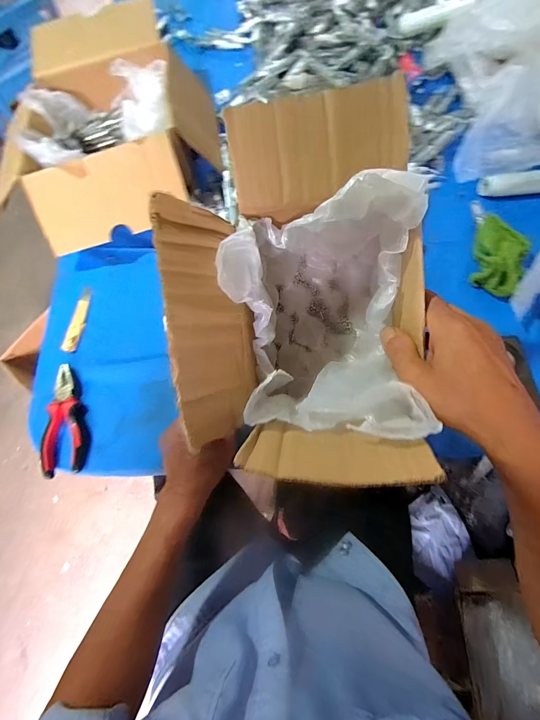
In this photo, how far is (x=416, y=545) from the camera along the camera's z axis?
35.50 inches

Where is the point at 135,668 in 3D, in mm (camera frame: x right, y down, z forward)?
(-136, 313, 319)

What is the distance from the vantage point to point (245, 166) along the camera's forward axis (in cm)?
26.2

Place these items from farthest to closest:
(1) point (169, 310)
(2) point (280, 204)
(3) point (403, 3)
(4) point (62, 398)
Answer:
(3) point (403, 3), (4) point (62, 398), (2) point (280, 204), (1) point (169, 310)

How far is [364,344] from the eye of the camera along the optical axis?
0.358 m

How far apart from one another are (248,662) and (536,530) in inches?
12.17

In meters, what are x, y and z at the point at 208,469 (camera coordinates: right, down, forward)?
(-0.078, 0.139, 0.401)

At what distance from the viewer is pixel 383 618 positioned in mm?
425

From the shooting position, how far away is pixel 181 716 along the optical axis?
10.75 inches

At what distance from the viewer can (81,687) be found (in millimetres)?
295

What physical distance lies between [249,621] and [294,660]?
7.2cm

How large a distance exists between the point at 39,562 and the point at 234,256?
123.4 centimetres

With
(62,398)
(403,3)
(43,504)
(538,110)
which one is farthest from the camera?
(43,504)

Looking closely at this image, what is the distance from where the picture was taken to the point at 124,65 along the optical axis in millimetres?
567

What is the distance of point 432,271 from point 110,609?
638 millimetres

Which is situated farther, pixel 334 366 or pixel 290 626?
pixel 290 626

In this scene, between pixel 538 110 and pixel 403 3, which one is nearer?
pixel 538 110

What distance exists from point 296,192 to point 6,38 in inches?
65.26

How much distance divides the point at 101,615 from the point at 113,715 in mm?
85

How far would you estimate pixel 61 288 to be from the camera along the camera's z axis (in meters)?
0.519

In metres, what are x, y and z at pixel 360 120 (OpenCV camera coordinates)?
(0.071, -0.189, 0.248)

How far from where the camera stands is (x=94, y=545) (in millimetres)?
992

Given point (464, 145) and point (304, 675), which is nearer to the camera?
point (304, 675)
